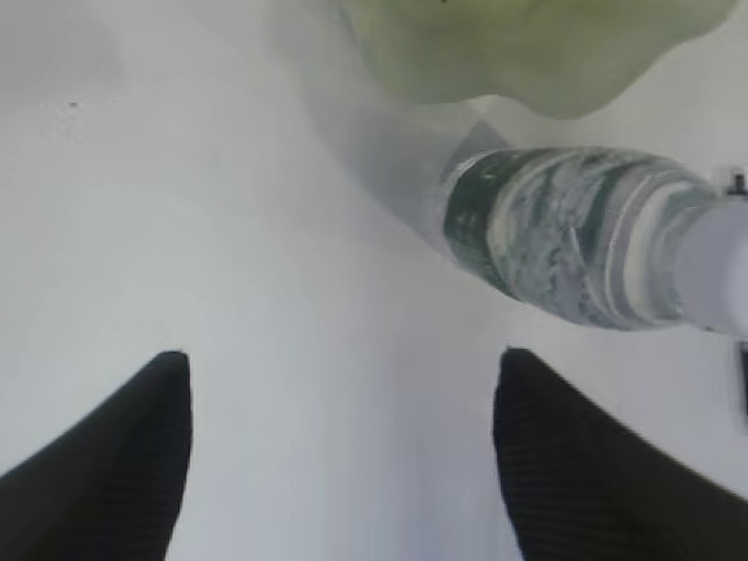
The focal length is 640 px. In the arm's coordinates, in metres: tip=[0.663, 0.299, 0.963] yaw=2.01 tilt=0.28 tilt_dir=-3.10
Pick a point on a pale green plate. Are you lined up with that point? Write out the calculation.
Pale green plate: pixel (449, 30)
Where the gripper would land: (296, 253)
Gap right in the picture ~ 0.071 m
Gap up in the picture ~ 0.104 m
Picture right, in the arm's axes = (cos(yaw), sin(yaw)) = (cos(2.01), sin(2.01)) = (-0.425, 0.905)
Picture up, in the arm's axes = (-sin(yaw), cos(yaw)) = (-0.905, -0.425)
Move = gap right * picture right + gap up * picture up = 0.071 * (-0.425, 0.905) + 0.104 * (-0.905, -0.425) = (-0.124, 0.020) m
Goal = tip + move = (0.663, 0.299) + (-0.124, 0.020) = (0.539, 0.319) m
Length of the move = sqrt((-0.124)**2 + 0.020**2) = 0.126 m
Lined up (within 0.02 m)? 0.126 >= 0.02, so no
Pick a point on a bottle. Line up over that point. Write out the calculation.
Bottle: pixel (610, 238)
Where the gripper would land: (296, 253)
Gap right in the picture ~ 0.079 m
Gap up in the picture ~ 0.023 m
Picture right, in the arm's axes = (cos(yaw), sin(yaw)) = (cos(2.01), sin(2.01)) = (-0.425, 0.905)
Picture up, in the arm's axes = (-sin(yaw), cos(yaw)) = (-0.905, -0.425)
Move = gap right * picture right + gap up * picture up = 0.079 * (-0.425, 0.905) + 0.023 * (-0.905, -0.425) = (-0.054, 0.062) m
Goal = tip + move = (0.663, 0.299) + (-0.054, 0.062) = (0.609, 0.361) m
Length of the move = sqrt((-0.054)**2 + 0.062**2) = 0.082 m
Lined up to begin with (within 0.02 m)? 0.082 >= 0.02, so no
